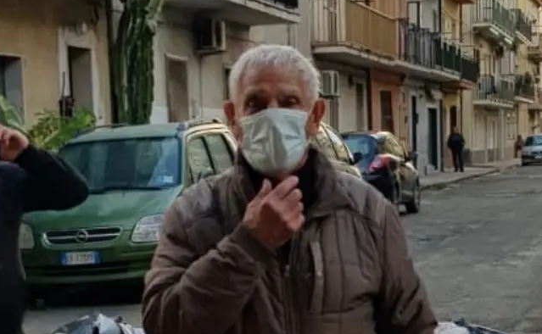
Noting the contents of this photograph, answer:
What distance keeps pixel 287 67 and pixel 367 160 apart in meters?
18.9

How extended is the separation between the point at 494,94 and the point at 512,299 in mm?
54116

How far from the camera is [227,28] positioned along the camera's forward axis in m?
24.9

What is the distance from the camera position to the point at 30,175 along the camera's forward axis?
4325 mm

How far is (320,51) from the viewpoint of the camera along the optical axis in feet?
103

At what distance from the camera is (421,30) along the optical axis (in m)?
41.1

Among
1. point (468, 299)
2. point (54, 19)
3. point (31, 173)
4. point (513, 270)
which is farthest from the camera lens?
point (54, 19)

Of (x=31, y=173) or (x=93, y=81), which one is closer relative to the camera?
(x=31, y=173)

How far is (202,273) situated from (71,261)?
9045 millimetres

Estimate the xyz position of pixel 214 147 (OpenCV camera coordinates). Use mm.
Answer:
(-633, -212, 12851)

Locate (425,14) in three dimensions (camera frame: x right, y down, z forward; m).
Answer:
(6.28, -6.19, 46.82)

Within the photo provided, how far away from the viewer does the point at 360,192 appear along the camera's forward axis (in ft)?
9.00

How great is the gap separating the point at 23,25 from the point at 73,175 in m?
13.0

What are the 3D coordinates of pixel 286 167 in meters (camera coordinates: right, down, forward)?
(0.03, 0.00, 2.56)

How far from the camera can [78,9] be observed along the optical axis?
61.2 feet

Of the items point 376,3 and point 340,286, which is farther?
point 376,3

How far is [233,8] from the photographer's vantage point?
23.0 meters

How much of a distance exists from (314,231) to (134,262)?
8.78m

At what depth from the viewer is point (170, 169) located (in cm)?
1213

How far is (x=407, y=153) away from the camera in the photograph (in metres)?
25.3

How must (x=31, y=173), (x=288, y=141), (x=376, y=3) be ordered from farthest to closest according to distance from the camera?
1. (x=376, y=3)
2. (x=31, y=173)
3. (x=288, y=141)

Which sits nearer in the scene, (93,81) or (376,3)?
(93,81)

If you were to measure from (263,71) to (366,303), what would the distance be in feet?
1.94
